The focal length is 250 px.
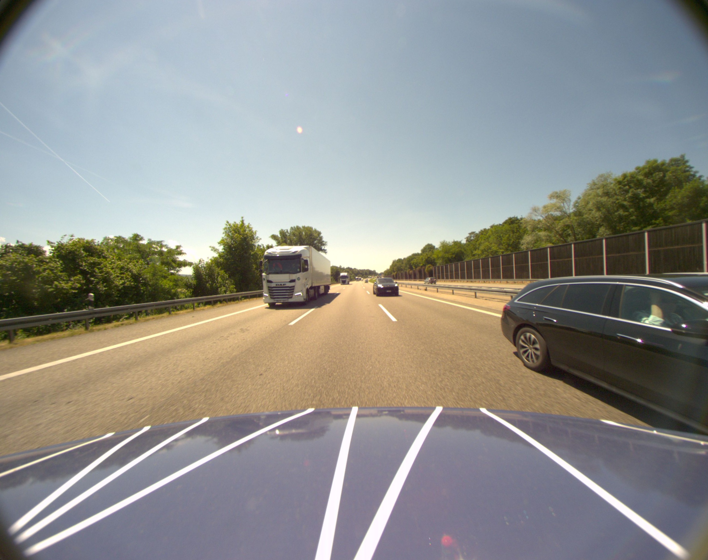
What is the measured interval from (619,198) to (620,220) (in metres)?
3.37

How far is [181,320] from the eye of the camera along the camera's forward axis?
11.7 m

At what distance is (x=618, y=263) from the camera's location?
26.7 metres

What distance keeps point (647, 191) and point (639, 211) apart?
4.93 meters

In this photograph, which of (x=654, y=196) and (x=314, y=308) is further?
(x=654, y=196)

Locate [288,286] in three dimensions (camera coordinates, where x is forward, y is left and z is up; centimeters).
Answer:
(1466, 392, -24)

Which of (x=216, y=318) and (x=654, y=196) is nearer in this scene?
(x=216, y=318)

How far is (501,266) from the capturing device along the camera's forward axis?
48297 mm

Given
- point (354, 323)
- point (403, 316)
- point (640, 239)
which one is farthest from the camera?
point (640, 239)

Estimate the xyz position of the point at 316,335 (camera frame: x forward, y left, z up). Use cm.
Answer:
(745, 117, -159)

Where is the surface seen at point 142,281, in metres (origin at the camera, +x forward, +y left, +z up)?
(15.25, 13.08, 0.08)

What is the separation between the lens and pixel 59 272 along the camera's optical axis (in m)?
11.0

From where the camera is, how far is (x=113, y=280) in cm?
1349

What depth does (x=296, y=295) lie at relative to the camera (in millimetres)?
14718

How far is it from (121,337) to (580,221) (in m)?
62.2

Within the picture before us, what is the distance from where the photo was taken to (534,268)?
129 feet

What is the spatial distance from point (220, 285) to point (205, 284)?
4.51ft

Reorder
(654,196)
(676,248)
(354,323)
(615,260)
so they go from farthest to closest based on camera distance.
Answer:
1. (654,196)
2. (615,260)
3. (676,248)
4. (354,323)

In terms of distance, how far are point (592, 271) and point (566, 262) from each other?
3850 millimetres

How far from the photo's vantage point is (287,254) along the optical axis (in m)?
14.9

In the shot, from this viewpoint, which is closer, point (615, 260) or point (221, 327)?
point (221, 327)

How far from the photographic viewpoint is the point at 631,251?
25.3m

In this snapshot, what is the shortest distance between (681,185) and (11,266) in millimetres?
63708
